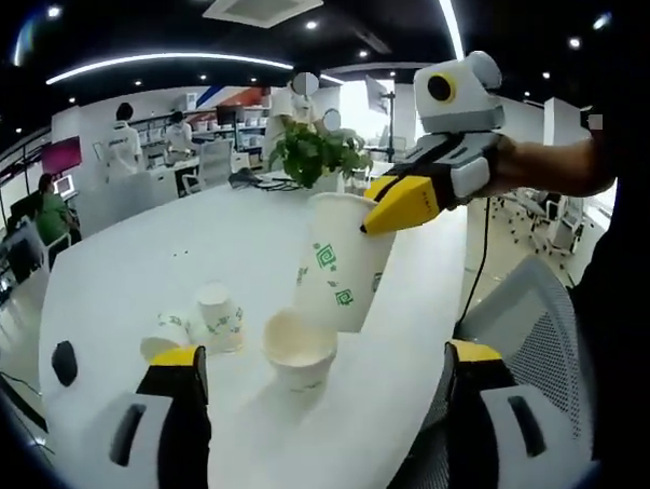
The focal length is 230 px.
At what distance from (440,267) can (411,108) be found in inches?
229.63

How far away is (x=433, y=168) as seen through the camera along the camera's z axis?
131 mm

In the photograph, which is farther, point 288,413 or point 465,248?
point 465,248

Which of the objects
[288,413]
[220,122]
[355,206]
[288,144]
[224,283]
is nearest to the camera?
[355,206]

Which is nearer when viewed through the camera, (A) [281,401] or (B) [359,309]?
(B) [359,309]

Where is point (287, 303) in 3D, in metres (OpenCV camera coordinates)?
(-0.064, 0.100, 0.373)

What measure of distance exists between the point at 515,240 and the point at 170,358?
139.64 inches

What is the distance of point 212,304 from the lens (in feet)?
0.810

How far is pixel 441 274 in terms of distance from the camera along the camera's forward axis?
17.40 inches

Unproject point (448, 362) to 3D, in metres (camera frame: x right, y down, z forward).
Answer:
(0.063, 0.060, 0.092)

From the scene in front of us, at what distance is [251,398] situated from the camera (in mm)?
217

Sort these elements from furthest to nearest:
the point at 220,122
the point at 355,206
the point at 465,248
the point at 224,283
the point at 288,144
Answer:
the point at 220,122 > the point at 288,144 > the point at 465,248 > the point at 224,283 > the point at 355,206

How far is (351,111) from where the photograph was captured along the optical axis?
206.59 inches

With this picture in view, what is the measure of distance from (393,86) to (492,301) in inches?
250.11

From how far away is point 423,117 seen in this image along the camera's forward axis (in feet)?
0.573

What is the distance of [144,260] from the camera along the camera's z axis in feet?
1.525

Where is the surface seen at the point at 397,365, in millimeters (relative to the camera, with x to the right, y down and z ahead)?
(96, 161, 263)

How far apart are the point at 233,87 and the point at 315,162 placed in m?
6.108

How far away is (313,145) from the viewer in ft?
2.443

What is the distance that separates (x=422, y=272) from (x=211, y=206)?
798mm

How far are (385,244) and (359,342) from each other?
0.210 metres

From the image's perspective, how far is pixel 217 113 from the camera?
3.216 metres

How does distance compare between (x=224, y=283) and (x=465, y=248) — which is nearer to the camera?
(x=224, y=283)
